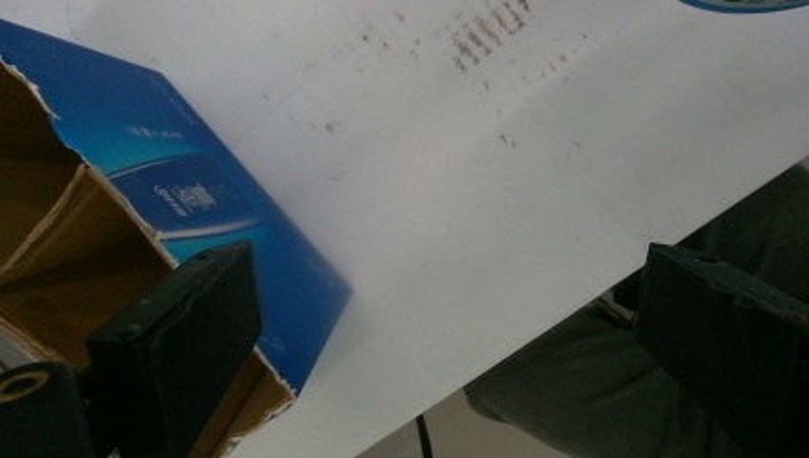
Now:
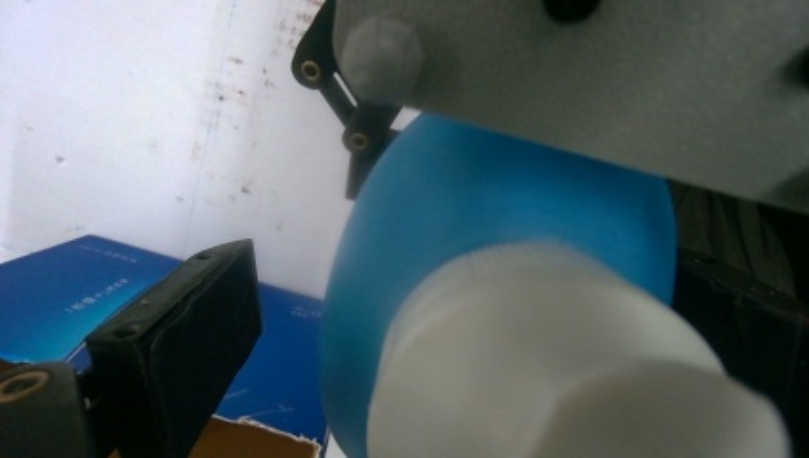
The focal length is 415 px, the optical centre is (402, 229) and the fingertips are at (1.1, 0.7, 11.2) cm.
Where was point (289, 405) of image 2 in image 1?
[283, 345]
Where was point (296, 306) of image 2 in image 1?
[310, 257]
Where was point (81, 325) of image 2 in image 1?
[134, 153]
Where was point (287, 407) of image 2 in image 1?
[280, 344]
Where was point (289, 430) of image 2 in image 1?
[276, 367]
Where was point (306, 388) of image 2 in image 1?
[299, 337]
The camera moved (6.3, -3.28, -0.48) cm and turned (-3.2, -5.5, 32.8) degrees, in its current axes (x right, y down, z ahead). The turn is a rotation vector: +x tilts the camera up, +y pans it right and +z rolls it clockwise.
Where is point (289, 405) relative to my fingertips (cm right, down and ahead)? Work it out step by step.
Same point in image 1: (283, 345)
Lens distortion: small
Corrected for the turn = (283, 345) rotated by (3.2, 5.5, -32.8) degrees = (397, 353)
Disparity in x = 397 − 289 = 108 px
Pixels from centre = 397 − 402 = -5 px
Depth = (focal length × move right − pixels from centre × move ahead) ÷ disparity = (415 × 6.3 − (-5) × (-0.48)) ÷ 108 = (2614.5 − 2.4) ÷ 108 = 2612.1 ÷ 108 = 24.2 cm
Right of the camera ≈ -6.7 cm
Down from the camera ≈ 10.4 cm
Offset = (right, down, depth) − fingertips = (-6.7, 10.4, 24.2) − (1.1, 0.7, 11.2) = (-7.8, 9.7, 13.0) cm
Would the fingertips close on that exact spot? no
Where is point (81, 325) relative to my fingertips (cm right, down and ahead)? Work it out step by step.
Same point in image 1: (134, 153)
Lens distortion: small
Corrected for the turn = (134, 153) rotated by (3.2, 5.5, -32.8) degrees = (181, 274)
Disparity in x = 181 − 81 = 100 px
Pixels from centre = 181 − 402 = -221 px
Depth = (focal length × move right − pixels from centre × move ahead) ÷ disparity = (415 × 6.3 − (-221) × (-0.48)) ÷ 100 = (2614.5 − 106.08) ÷ 100 = 2508.42 ÷ 100 = 25.1 cm
Right of the camera ≈ -19.8 cm
Down from the camera ≈ 5.9 cm
Offset = (right, down, depth) − fingertips = (-19.8, 5.9, 25.1) − (1.1, 0.7, 11.2) = (-20.9, 5.2, 13.9) cm
Would the fingertips close on that exact spot? no
